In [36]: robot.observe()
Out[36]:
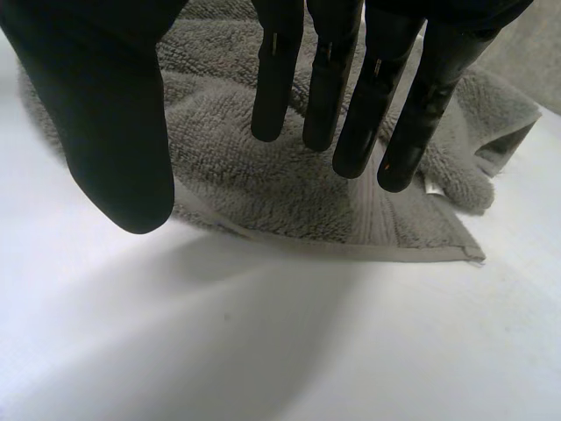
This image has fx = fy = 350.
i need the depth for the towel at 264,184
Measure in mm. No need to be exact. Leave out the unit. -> 203
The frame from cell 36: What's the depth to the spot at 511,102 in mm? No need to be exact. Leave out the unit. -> 294
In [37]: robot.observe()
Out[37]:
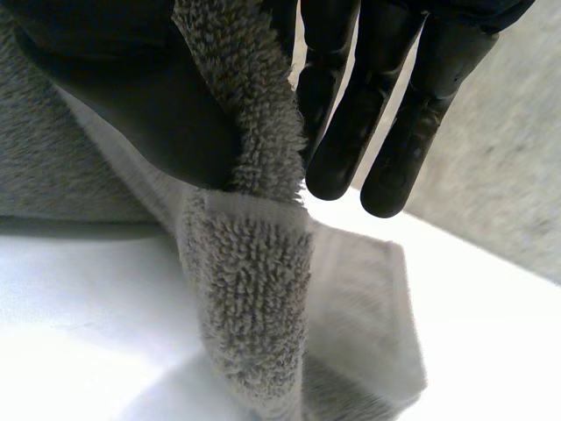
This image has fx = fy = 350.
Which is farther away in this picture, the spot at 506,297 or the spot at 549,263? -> spot at 549,263
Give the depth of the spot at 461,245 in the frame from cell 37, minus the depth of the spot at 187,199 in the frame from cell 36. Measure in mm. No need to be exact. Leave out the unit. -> 351
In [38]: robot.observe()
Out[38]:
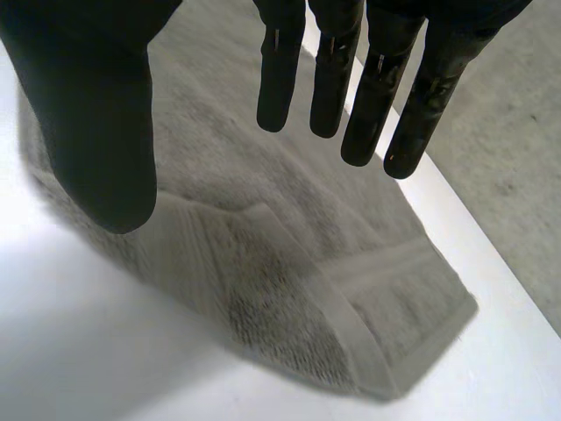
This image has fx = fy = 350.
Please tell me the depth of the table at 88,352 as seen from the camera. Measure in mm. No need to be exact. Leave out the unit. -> 139
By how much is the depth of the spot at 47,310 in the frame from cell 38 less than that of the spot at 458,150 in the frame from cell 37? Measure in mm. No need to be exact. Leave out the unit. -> 432
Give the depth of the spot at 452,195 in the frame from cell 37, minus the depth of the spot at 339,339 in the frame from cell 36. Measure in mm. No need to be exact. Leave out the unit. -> 433
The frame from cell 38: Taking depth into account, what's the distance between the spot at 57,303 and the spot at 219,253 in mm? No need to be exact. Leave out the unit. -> 87
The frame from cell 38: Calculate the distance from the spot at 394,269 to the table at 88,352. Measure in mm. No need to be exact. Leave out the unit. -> 259
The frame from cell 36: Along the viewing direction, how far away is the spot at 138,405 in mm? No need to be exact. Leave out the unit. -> 120
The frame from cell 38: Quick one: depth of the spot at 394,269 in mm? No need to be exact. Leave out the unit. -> 320
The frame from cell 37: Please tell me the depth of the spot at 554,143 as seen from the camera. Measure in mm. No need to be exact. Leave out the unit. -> 497
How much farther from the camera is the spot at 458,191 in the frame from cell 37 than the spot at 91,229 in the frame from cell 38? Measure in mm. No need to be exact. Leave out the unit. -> 410
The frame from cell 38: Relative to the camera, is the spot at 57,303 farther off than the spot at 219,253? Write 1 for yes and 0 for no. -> 0
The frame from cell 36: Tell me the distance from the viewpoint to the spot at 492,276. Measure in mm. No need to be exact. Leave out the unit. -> 207
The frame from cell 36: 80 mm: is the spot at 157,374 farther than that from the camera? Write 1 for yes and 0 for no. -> 1
